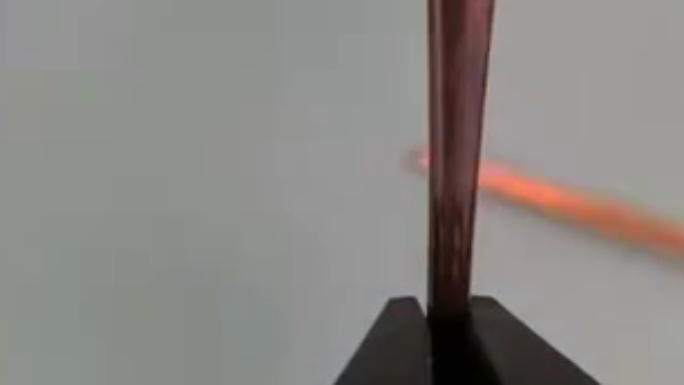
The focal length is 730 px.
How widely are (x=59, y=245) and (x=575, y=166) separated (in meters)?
0.151

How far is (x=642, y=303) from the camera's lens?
229 mm

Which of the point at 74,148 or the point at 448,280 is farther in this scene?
the point at 74,148

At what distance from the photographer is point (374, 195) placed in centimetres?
20.6

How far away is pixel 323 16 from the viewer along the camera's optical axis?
0.670 feet

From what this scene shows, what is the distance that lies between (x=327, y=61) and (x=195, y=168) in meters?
0.047

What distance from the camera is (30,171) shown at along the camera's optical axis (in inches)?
7.13

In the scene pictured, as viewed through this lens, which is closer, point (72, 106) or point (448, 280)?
point (448, 280)

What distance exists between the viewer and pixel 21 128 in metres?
0.181

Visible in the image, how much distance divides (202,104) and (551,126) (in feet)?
0.345

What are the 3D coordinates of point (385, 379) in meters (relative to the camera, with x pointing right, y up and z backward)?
(0.005, -0.020, -0.077)

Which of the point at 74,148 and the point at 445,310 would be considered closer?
the point at 445,310

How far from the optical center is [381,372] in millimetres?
79

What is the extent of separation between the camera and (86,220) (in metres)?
0.184

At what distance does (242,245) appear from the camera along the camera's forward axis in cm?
19.5

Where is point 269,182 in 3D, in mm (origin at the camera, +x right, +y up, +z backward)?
(-20, 3, -197)

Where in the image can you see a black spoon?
(457,86)

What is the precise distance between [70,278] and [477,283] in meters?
0.112
